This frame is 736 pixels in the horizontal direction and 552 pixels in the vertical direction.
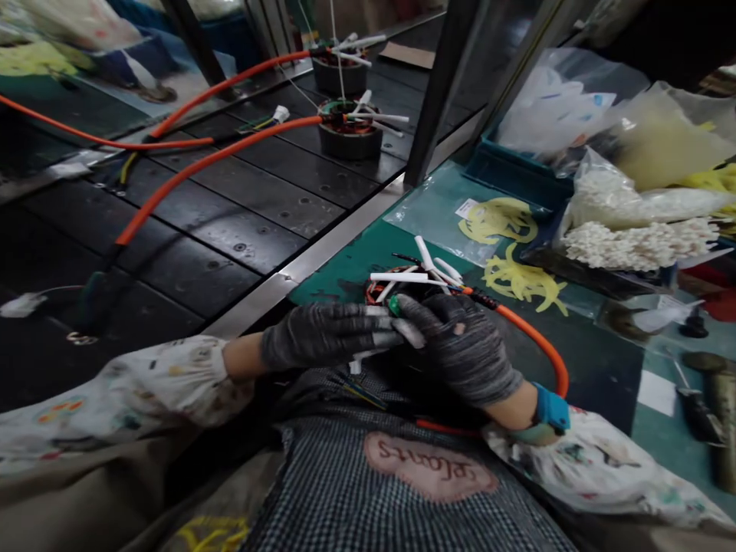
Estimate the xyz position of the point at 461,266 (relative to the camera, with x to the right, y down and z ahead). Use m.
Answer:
(0.155, -0.021, 0.383)

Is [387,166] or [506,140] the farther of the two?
[387,166]

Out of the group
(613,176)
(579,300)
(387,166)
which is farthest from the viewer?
(387,166)

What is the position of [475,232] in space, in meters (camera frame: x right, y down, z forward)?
(0.191, -0.102, 0.411)

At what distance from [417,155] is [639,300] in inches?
19.27

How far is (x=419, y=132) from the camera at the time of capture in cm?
34.1

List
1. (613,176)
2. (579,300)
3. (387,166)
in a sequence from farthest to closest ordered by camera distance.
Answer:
(387,166) > (579,300) > (613,176)

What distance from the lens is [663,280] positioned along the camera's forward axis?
322 mm

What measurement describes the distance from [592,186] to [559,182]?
0.147 m

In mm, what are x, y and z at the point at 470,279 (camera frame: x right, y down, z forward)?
(165, 7, 375)

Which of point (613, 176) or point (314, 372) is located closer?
point (613, 176)

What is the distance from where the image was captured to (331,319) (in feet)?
0.742

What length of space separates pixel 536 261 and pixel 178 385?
0.497m

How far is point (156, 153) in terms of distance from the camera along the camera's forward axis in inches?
18.19

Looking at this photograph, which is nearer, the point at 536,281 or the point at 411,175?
the point at 536,281

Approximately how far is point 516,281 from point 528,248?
0.088m

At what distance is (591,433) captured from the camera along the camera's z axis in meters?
0.198

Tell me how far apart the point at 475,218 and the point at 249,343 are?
0.427m

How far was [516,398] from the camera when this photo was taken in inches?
7.86

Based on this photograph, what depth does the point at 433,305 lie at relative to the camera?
0.226m

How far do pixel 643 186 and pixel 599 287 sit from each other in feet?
0.661

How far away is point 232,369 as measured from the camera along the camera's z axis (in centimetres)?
24.9

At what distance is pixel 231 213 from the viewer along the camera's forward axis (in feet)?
1.364
